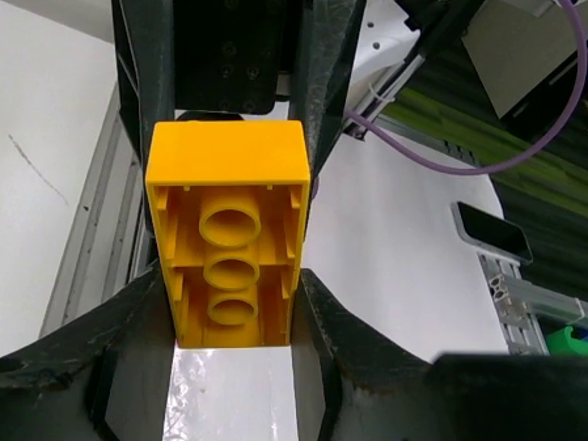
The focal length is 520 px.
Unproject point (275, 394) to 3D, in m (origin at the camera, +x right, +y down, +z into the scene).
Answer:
(-0.018, 0.167, 0.492)

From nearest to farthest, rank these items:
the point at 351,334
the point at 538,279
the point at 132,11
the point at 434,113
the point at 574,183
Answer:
the point at 351,334, the point at 132,11, the point at 538,279, the point at 434,113, the point at 574,183

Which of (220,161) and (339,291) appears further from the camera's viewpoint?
(339,291)

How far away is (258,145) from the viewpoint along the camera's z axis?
104 mm

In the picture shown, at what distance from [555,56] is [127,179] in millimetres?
3352

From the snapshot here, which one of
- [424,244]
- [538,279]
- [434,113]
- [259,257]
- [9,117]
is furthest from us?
[434,113]

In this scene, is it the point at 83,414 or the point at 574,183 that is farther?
the point at 574,183

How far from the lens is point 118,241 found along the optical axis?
0.51 meters

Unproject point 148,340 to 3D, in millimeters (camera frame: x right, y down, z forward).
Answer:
(-31, 26, 109)

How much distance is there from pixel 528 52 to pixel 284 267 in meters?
3.79

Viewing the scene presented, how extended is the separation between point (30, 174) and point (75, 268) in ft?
0.36

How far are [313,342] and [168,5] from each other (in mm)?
111

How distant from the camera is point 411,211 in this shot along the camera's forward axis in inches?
30.69

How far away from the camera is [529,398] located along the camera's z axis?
1.31 inches

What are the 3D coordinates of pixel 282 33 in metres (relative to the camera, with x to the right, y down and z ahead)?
(-0.004, -0.065, 0.177)

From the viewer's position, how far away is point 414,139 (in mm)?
914

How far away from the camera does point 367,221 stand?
2.336 feet

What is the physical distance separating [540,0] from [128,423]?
2.670 ft

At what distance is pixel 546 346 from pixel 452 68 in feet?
10.58

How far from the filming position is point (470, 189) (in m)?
0.91

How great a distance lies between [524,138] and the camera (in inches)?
141.89

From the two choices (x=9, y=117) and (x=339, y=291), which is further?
(x=339, y=291)

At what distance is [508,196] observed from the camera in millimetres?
2967
